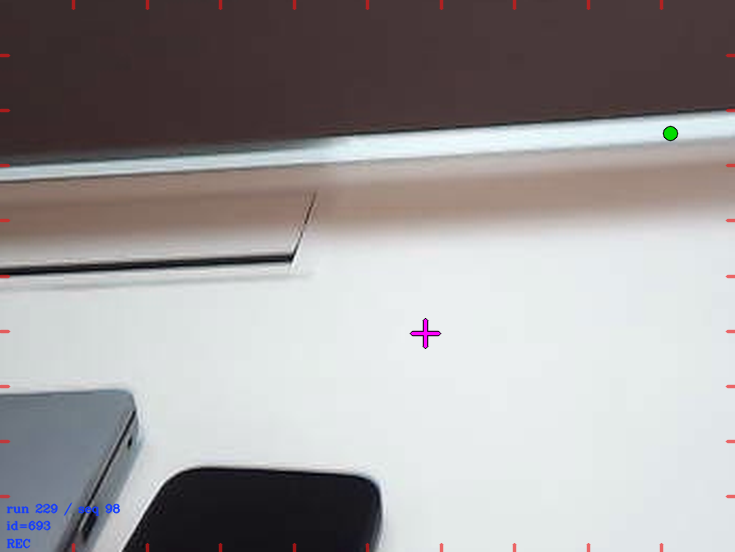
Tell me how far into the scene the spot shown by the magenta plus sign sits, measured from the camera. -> 451 mm.
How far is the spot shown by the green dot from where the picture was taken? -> 647 mm.
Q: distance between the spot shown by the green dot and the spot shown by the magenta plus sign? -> 292 mm.
